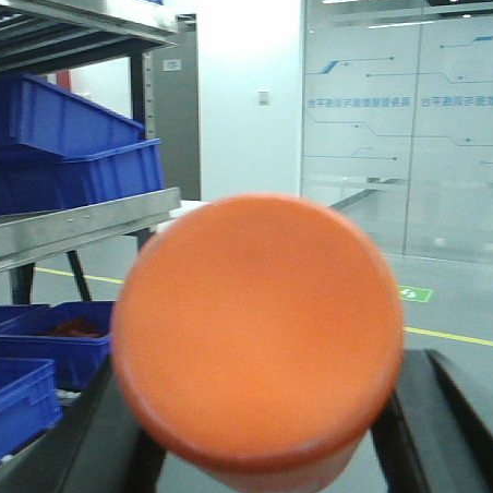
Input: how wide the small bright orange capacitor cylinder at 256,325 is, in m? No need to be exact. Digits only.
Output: 0.04
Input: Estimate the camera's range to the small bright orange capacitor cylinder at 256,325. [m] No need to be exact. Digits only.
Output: 0.08
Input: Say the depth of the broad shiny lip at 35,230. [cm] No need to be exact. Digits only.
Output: 103
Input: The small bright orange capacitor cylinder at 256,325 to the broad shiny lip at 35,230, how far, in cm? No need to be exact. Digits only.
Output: 104
